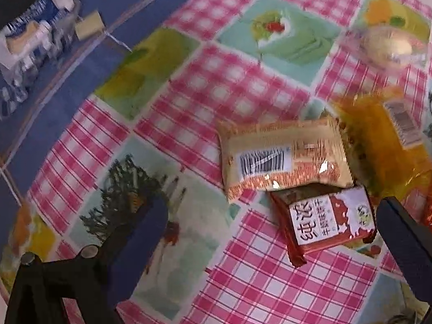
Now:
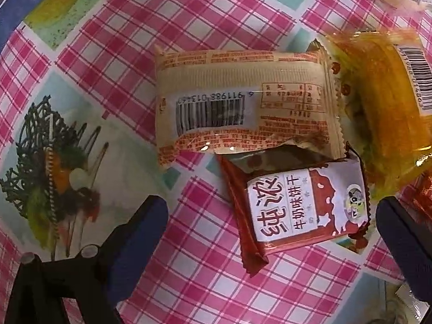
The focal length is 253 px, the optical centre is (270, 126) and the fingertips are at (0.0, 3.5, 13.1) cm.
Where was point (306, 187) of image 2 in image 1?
[328, 206]
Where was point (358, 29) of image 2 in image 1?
[357, 93]
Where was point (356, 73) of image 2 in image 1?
[357, 126]
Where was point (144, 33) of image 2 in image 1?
[204, 110]
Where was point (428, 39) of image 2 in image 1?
[415, 88]
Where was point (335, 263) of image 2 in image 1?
[356, 267]
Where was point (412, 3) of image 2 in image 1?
[396, 64]
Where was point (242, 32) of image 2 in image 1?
[274, 107]
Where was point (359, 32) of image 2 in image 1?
[357, 96]
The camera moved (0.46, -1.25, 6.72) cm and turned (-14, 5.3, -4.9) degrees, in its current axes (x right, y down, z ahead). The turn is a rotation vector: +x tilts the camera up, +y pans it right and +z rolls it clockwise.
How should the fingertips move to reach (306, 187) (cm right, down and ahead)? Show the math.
Match in image 1: (328, 206)
Lens distortion: too large to triangulate
Estimated depth ≈ 11.9 cm
Right of the camera = (x − centre x) × depth / focal length = (306 − 270) × 11.9 / 253 = 1.7 cm
Down from the camera = (y − centre y) × depth / focal length = (187 − 126) × 11.9 / 253 = 2.9 cm
Offset = (right, down, depth) − fingertips = (1.7, 2.9, 11.9) − (0.0, 3.5, 13.1) = (1.7, -0.6, -1.2) cm
Would closing now pinch that exact spot? yes
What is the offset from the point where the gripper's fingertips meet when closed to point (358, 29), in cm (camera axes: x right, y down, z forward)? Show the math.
Match in image 1: (357, 93)
Lens distortion: too large to triangulate
Estimated depth ≈ 18.1 cm
Right of the camera ≈ 7.0 cm
Down from the camera ≈ -7.6 cm
Offset = (right, down, depth) − fingertips = (7.0, -7.6, 18.1) − (0.0, 3.5, 13.1) = (7.0, -11.1, 5.0) cm
Would closing now pinch that exact spot? no
